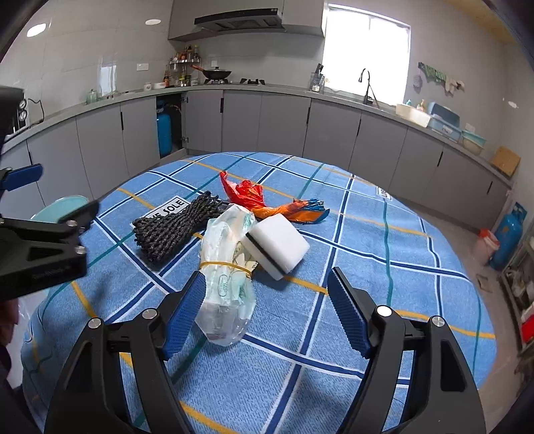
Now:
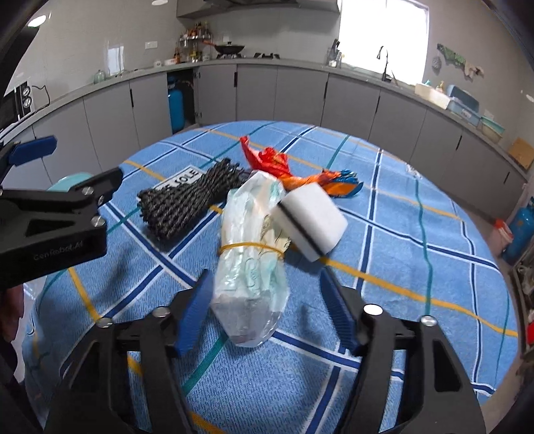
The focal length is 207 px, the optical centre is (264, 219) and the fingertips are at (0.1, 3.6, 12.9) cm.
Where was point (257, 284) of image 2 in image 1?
[228, 295]
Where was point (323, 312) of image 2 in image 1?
[286, 320]
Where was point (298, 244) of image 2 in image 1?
[264, 266]
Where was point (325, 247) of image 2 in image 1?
[287, 268]
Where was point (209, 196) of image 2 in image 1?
[193, 225]
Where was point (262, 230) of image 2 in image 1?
[234, 253]
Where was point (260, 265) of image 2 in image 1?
[231, 281]
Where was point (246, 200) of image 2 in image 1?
[222, 228]
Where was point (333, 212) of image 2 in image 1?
[296, 238]
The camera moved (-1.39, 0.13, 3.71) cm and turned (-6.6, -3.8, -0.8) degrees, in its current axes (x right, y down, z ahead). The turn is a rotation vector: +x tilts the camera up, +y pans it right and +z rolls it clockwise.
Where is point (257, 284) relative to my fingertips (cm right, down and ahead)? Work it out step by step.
Match in image 1: (228, 295)
Lens distortion: too large to triangulate
Depth by eye ≈ 11.3 cm
Right of the camera ≈ -0.4 cm
Down from the camera ≈ 3.7 cm
From the fingertips = (right, down, depth) - fingertips = (-0.4, 3.7, 11.3) - (0.1, 3.6, 12.9) = (-0.5, 0.1, -1.6) cm
Between the fingers? yes
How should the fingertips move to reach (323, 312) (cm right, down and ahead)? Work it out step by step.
Match in image 1: (286, 320)
Lens distortion: too large to triangulate
Depth by eye ≈ 13.8 cm
Right of the camera ≈ 4.4 cm
Down from the camera ≈ 6.9 cm
From the fingertips = (right, down, depth) - fingertips = (4.4, 6.9, 13.8) - (0.1, 3.6, 12.9) = (4.3, 3.3, 0.9) cm
Between the fingers? no
